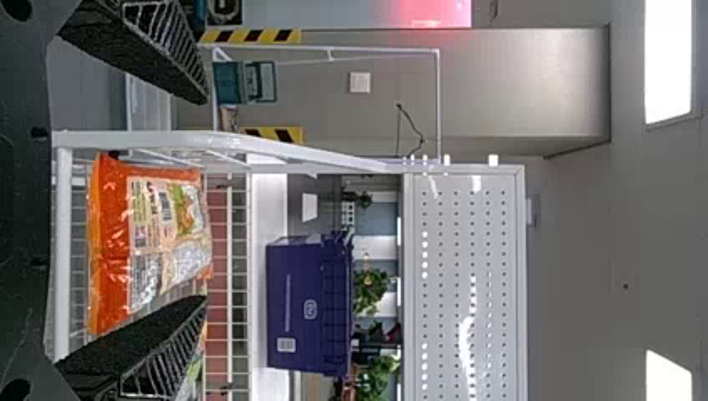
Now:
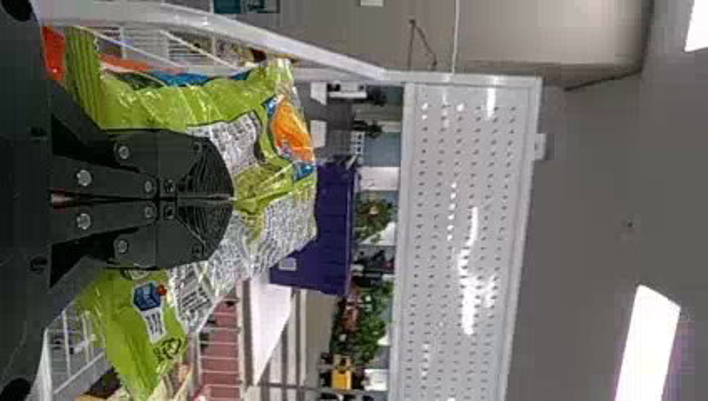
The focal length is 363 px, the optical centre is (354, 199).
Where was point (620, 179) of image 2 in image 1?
[609, 242]
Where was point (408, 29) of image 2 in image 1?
[395, 112]
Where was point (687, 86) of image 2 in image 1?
[653, 154]
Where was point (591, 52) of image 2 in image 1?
[563, 126]
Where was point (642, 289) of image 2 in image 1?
[650, 356]
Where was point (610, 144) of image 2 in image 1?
[594, 208]
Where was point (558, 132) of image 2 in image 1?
[543, 198]
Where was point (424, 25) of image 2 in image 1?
[410, 107]
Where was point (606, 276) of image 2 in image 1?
[612, 342]
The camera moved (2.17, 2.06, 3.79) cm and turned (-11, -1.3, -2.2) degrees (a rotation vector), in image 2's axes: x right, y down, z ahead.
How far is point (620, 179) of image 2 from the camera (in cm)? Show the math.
In image 1: (609, 242)
Lens distortion: small
Without the rotation = (609, 242) rotated by (11, 1.3, 2.2) degrees = (619, 182)
Shift in y = 182 - 179 = 3 px, too small to triangulate
Estimated depth ≈ 217.7 cm
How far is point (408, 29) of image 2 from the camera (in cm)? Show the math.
In image 1: (395, 112)
Lens distortion: small
Without the rotation = (395, 112) rotated by (11, 1.3, 2.2) degrees = (411, 35)
Shift in y = 35 - 29 = 6 px, too small to triangulate
Estimated depth ≈ 208.8 cm
